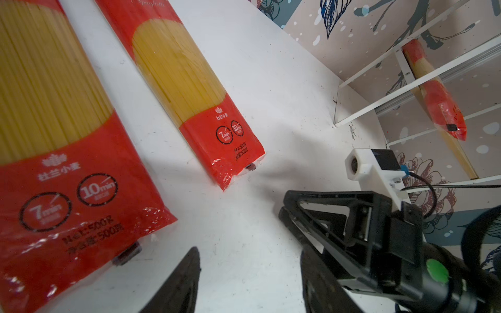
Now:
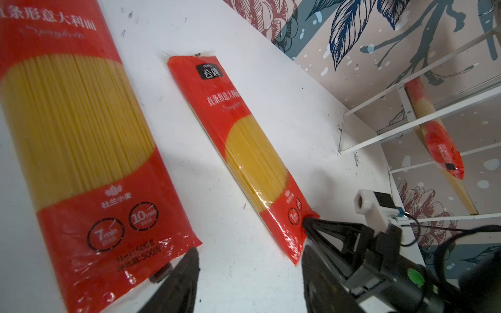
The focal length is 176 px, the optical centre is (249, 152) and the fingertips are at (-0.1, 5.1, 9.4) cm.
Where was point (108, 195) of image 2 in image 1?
[48, 166]
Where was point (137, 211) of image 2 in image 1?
[89, 184]
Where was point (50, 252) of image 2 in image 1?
out of view
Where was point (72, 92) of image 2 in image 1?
out of view
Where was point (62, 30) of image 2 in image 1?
out of view
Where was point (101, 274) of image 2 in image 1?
[43, 258]
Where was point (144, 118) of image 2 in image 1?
[97, 80]
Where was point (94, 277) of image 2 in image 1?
[34, 263]
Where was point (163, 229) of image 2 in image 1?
[125, 204]
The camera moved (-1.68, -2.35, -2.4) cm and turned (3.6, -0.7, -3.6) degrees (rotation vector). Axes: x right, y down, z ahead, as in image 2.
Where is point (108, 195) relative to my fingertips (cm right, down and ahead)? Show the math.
In image 1: (48, 166)
Lens distortion: small
Corrected for the turn = (48, 166) rotated by (-3.6, 0.7, 3.6) degrees = (51, 164)
Disparity in x = 51 − 108 = -57 px
Pixels from centre = 51 − 249 = -198 px
Depth = (focal length × move right − pixels from centre × move ahead) ÷ disparity = (176 × (-1.68) − (-198) × (-2.4)) ÷ (-57) = (-295.68 − 475.2) ÷ (-57) = -770.88 ÷ (-57) = 13.5 cm
Right of the camera ≈ -10.8 cm
Down from the camera ≈ 3.1 cm
From the fingertips = (right, down, depth) − fingertips = (-10.8, 3.1, 13.5) − (-0.1, 5.1, 9.4) = (-10.7, -2.0, 4.1) cm
Is that point where the fingertips would close? no
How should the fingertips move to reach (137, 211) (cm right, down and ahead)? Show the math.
In image 1: (89, 184)
Lens distortion: small
Corrected for the turn = (89, 184) rotated by (-3.6, 0.7, 3.6) degrees = (89, 185)
Disparity in x = 89 − 137 = -48 px
Pixels from centre = 89 − 249 = -160 px
Depth = (focal length × move right − pixels from centre × move ahead) ÷ disparity = (176 × (-1.68) − (-160) × (-2.4)) ÷ (-48) = (-295.68 − 384) ÷ (-48) = -679.68 ÷ (-48) = 14.2 cm
Right of the camera ≈ -9.0 cm
Down from the camera ≈ 4.5 cm
From the fingertips = (right, down, depth) − fingertips = (-9.0, 4.5, 14.2) − (-0.1, 5.1, 9.4) = (-8.9, -0.6, 4.8) cm
Is that point where the fingertips would close? no
